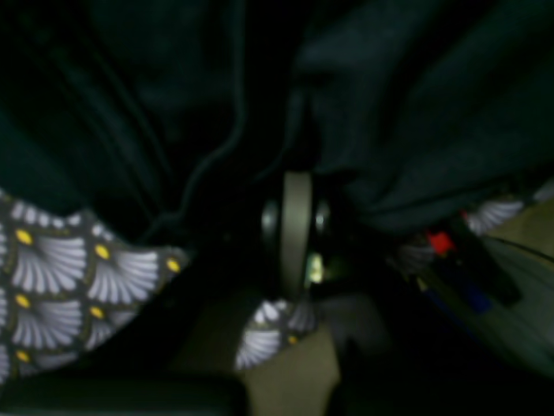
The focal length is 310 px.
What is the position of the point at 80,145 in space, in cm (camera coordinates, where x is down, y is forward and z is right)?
(-2.0, 10.1, -6.2)

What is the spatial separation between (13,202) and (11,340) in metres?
0.061

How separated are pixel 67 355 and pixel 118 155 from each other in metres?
0.092

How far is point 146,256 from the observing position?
120mm

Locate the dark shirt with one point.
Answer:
[432,115]

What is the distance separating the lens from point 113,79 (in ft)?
0.316

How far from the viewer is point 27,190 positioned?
104 millimetres

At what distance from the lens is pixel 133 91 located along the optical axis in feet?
0.322

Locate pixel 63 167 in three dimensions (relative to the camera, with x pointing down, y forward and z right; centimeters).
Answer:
(-1.3, 10.0, -6.6)

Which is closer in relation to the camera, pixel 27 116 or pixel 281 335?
pixel 27 116

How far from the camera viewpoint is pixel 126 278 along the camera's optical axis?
0.402 feet

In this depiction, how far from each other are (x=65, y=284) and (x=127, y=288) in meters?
0.023

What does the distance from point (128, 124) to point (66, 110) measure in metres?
0.020

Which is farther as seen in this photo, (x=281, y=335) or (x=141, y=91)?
(x=281, y=335)

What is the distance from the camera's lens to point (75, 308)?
12.6 cm

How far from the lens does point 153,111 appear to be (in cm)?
9.9

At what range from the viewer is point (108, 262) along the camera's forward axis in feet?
0.393
